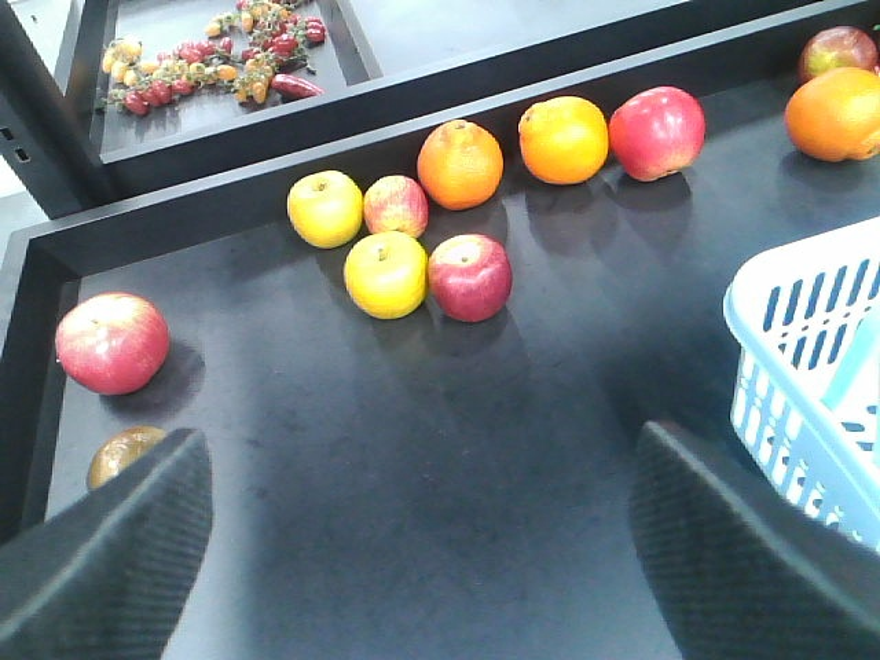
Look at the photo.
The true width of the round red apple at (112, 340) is 9.2 cm.
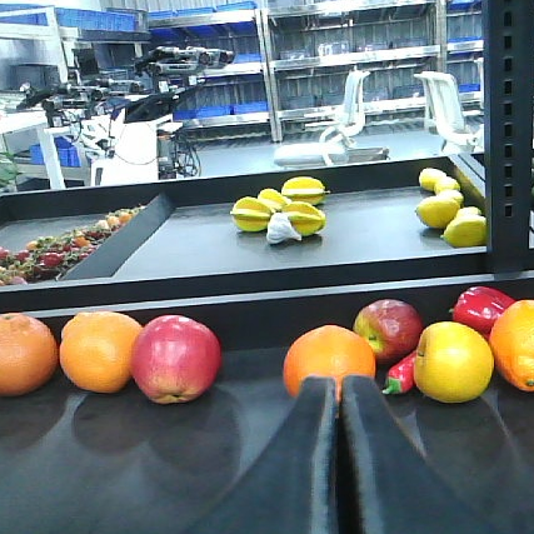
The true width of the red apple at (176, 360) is 9.4 cm.
